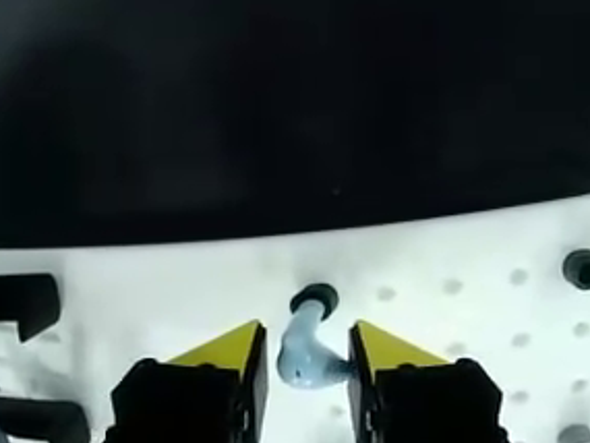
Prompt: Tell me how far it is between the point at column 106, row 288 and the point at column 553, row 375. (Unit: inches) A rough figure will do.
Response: 6 inches

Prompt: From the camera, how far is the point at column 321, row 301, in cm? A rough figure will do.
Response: 12 centimetres

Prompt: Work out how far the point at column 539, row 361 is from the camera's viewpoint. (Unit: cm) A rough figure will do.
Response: 12 centimetres

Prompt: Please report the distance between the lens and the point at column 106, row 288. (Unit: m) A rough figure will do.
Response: 0.16 metres

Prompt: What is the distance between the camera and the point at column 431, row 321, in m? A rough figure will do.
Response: 0.13 metres

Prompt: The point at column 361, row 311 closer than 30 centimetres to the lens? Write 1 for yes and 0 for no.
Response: 1

